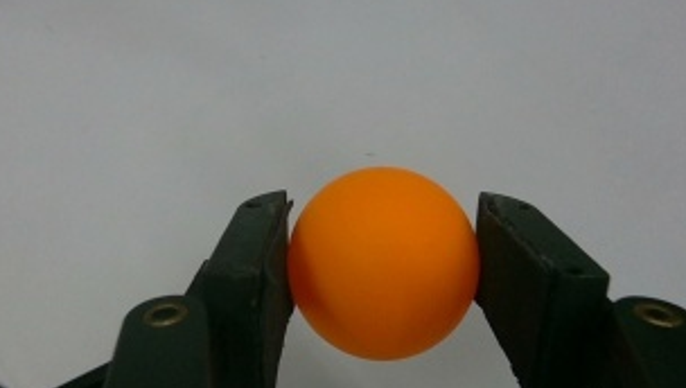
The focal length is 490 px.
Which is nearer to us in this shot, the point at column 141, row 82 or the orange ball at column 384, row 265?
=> orange ball at column 384, row 265
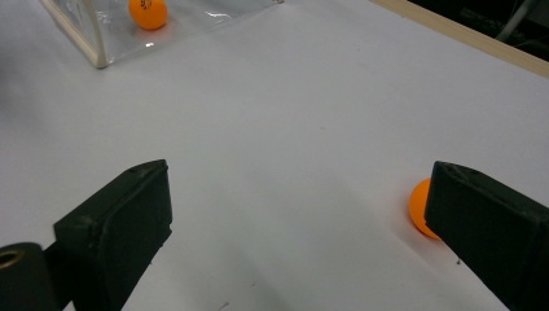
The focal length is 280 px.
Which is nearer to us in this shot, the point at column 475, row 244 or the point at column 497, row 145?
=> point at column 475, row 244
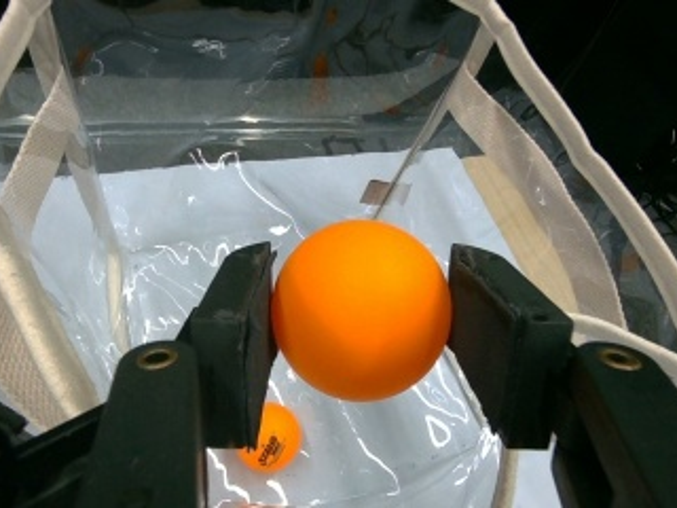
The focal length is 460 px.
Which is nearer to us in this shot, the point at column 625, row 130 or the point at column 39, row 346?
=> point at column 39, row 346
